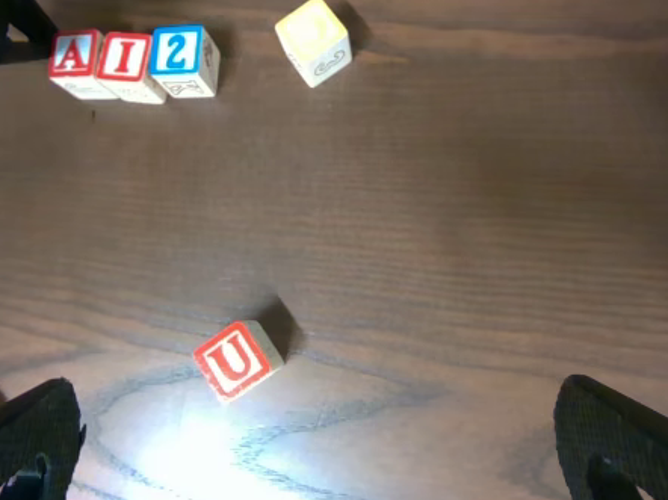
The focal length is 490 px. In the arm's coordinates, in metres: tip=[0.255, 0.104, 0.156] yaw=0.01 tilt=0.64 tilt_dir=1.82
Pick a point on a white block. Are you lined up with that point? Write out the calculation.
White block: pixel (185, 62)
Going straight down, the gripper lands at: (366, 364)
Gap right in the picture ≈ -0.093 m
Gap up in the picture ≈ 0.161 m
Picture right, in the arm's axes = (cos(yaw), sin(yaw)) = (cos(0.01), sin(0.01)) = (1.000, 0.010)
Picture up, in the arm's axes = (-sin(yaw), cos(yaw)) = (-0.010, 1.000)
Move = gap right × picture right + gap up × picture up = -0.093 × (1.000, 0.010) + 0.161 × (-0.010, 1.000) = (-0.095, 0.160) m
Target = tip + move = (0.255, 0.104) + (-0.095, 0.160) = (0.160, 0.264) m
Length of the move = √((-0.095)² + 0.160²) = 0.186 m
Lined up (within 0.02 m)? 0.186 ≥ 0.02, so no
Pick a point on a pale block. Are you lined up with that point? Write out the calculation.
Pale block: pixel (124, 79)
Going straight down, the gripper lands at: (366, 364)
Gap right in the picture ≈ -0.129 m
Gap up in the picture ≈ 0.154 m
Picture right, in the arm's axes = (cos(yaw), sin(yaw)) = (cos(0.01), sin(0.01)) = (1.000, 0.010)
Picture up, in the arm's axes = (-sin(yaw), cos(yaw)) = (-0.010, 1.000)
Move = gap right × picture right + gap up × picture up = -0.129 × (1.000, 0.010) + 0.154 × (-0.010, 1.000) = (-0.131, 0.153) m
Target = tip + move = (0.255, 0.104) + (-0.131, 0.153) = (0.124, 0.257) m
Length of the move = √((-0.131)² + 0.153²) = 0.201 m
Lined up (within 0.02 m)? 0.201 ≥ 0.02, so no
